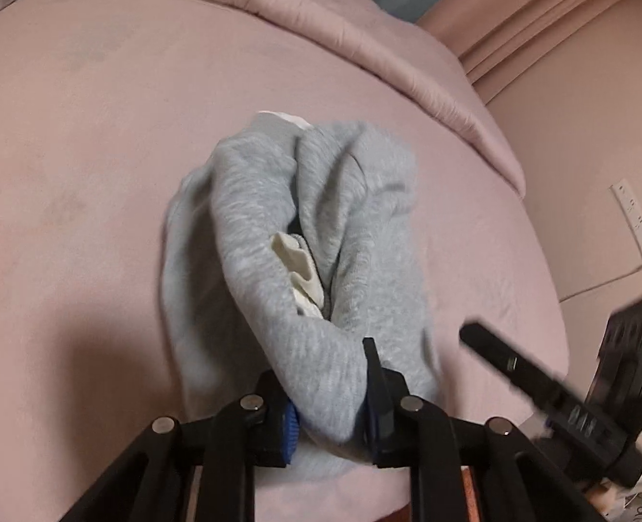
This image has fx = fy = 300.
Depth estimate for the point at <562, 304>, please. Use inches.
About 35.8 in from the camera.
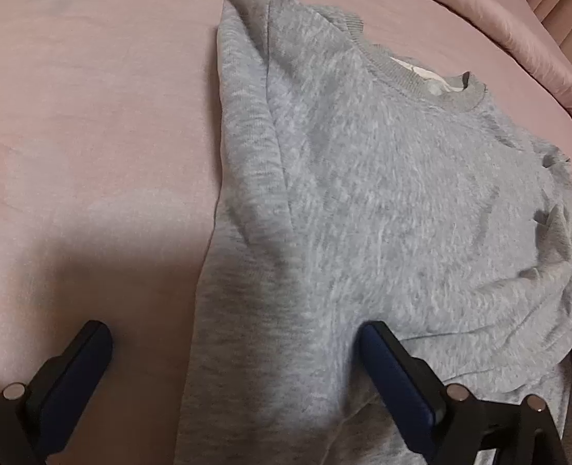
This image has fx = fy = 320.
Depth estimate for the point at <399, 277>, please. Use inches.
About 4.7 in from the camera.
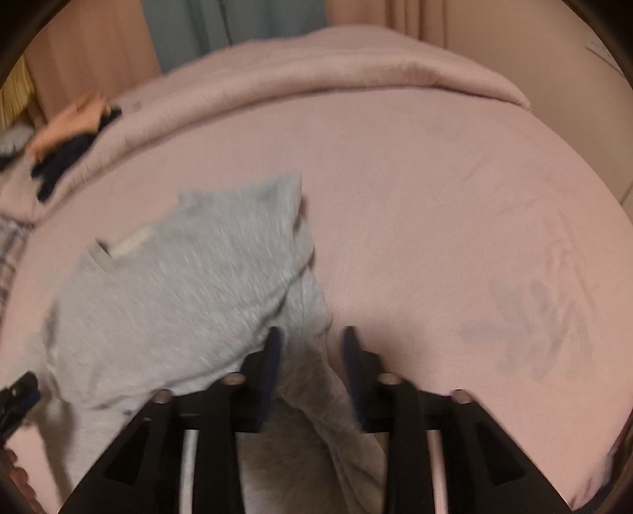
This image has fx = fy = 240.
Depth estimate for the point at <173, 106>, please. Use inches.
About 13.4 in from the camera.
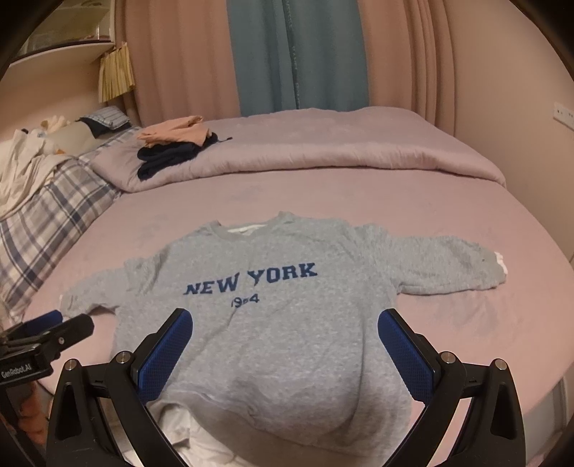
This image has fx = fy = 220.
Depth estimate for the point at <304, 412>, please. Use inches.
About 7.0 in from the camera.
